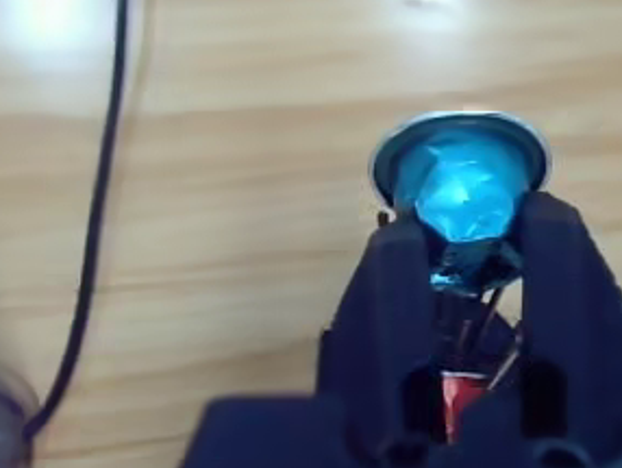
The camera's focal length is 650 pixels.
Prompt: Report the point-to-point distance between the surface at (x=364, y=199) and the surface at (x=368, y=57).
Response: 0.112 m.

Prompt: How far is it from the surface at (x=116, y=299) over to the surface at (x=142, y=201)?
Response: 0.064 m.

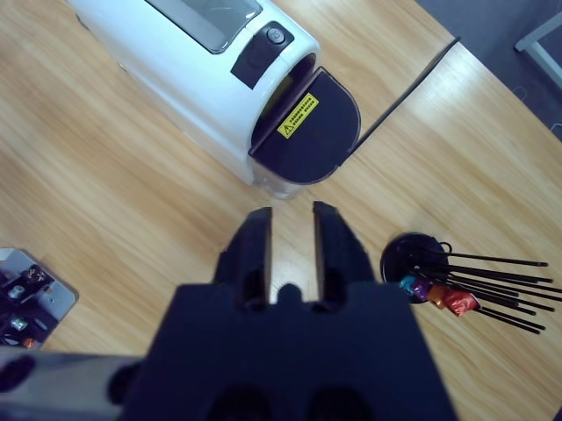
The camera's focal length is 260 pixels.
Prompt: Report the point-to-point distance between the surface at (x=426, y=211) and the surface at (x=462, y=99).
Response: 0.203 m.

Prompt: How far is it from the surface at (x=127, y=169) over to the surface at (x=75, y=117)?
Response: 0.105 m.

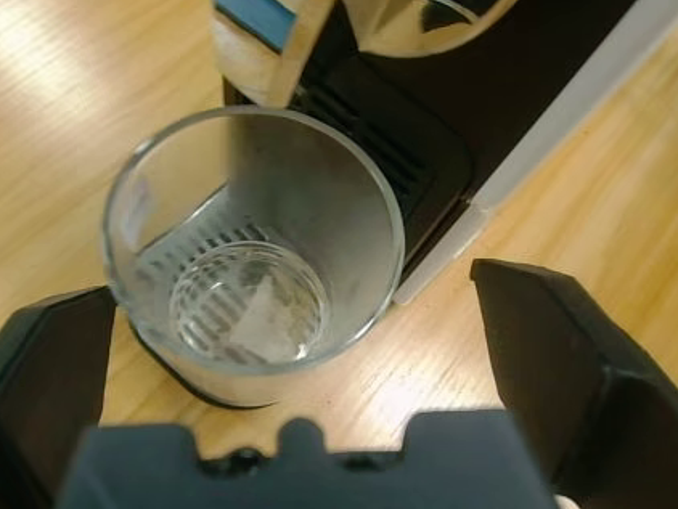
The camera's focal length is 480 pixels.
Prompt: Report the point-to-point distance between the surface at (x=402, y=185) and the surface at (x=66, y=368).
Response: 0.096 m.

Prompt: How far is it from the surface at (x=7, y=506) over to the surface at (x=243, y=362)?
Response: 0.107 m.

